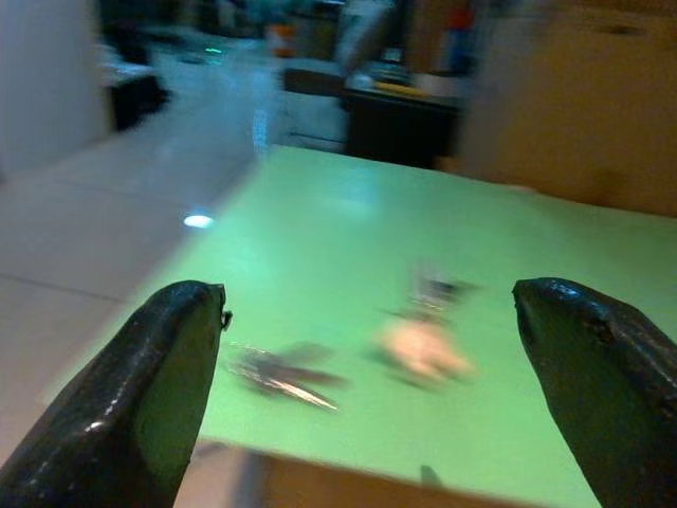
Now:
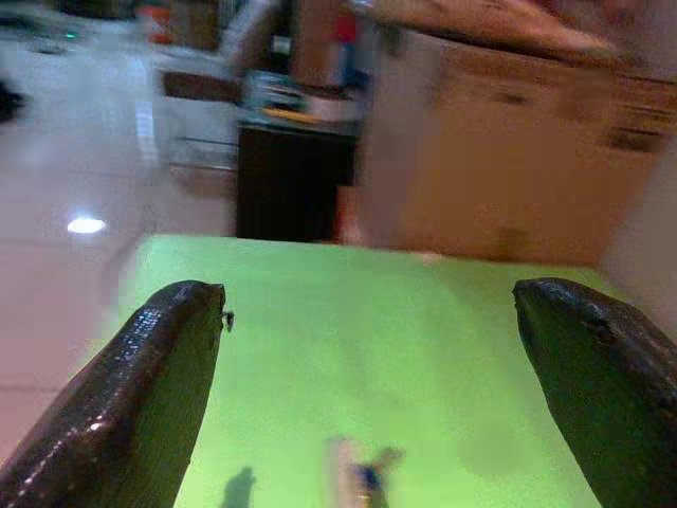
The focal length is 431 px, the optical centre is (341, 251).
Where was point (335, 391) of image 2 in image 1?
[425, 246]
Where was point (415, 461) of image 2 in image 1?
[490, 293]
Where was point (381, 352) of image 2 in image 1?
[467, 234]
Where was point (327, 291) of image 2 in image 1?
[422, 195]
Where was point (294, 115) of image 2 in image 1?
[404, 89]
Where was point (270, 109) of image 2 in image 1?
[381, 82]
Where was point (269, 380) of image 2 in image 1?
[369, 232]
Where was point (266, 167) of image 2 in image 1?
[371, 134]
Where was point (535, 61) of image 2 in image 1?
out of view
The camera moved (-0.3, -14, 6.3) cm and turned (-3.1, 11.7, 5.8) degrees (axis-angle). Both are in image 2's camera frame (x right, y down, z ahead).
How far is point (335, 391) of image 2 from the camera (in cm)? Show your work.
Match in image 1: (425, 246)
Lens distortion: small
Corrected for the turn = (425, 246) rotated by (3.1, -11.7, -5.8) degrees = (334, 219)
Parallax in y = 219 - 391 = -172 px
Pixels from centre = 219 - 251 = -32 px
Depth = (focal length × move down - pixels from centre × move ahead) / parallax = (431 × (-14) - (-32) × 6.3) / (-172) = (-6034 - (-201.6)) / (-172) = -5832.4 / (-172) = 33.9 cm
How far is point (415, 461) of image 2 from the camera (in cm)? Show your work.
Match in image 1: (490, 293)
Lens distortion: small
Corrected for the turn = (490, 293) rotated by (3.1, -11.7, -5.8) degrees = (399, 258)
Parallax in y = 258 - 461 = -203 px
Pixels from centre = 258 - 251 = 7 px
Depth = (focal length × move down - pixels from centre × move ahead) / parallax = (431 × (-14) - 7 × 6.3) / (-203) = (-6034 - 44.1) / (-203) = -6078.1 / (-203) = 29.9 cm
